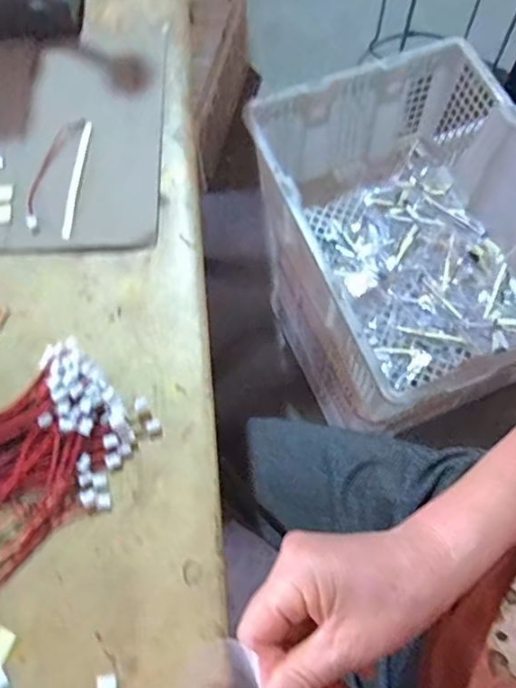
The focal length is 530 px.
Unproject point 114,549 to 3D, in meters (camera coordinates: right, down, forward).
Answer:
(-0.085, 0.123, 0.309)

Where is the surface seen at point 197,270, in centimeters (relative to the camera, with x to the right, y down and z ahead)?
(-4.2, -5.0, 38.3)

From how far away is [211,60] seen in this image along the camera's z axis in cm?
126.1

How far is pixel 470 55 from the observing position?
0.822 m

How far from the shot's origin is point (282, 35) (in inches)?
65.31

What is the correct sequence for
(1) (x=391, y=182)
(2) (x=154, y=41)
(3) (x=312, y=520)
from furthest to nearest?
1. (1) (x=391, y=182)
2. (3) (x=312, y=520)
3. (2) (x=154, y=41)

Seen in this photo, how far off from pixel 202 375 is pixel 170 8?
338 millimetres

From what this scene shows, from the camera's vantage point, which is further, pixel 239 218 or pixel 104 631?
pixel 239 218

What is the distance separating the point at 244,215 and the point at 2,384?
40.67 inches

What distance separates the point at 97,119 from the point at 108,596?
1.141ft

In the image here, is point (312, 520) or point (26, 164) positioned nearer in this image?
point (26, 164)

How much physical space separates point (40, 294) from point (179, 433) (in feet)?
0.470

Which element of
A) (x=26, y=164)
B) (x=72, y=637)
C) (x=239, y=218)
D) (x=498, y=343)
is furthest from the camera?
(x=239, y=218)

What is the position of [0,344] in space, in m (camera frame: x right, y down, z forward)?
(-0.173, 0.001, 0.362)

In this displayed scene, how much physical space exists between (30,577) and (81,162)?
11.60 inches

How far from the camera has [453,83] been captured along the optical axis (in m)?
0.859

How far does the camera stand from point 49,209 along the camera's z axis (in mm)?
400

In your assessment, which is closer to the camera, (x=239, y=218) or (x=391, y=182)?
(x=391, y=182)

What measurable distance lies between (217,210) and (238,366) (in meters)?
0.412

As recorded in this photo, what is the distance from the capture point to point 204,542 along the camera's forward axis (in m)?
0.309

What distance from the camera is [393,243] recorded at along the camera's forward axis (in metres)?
0.853

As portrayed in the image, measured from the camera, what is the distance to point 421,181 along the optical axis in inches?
35.95

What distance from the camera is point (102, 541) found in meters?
0.310
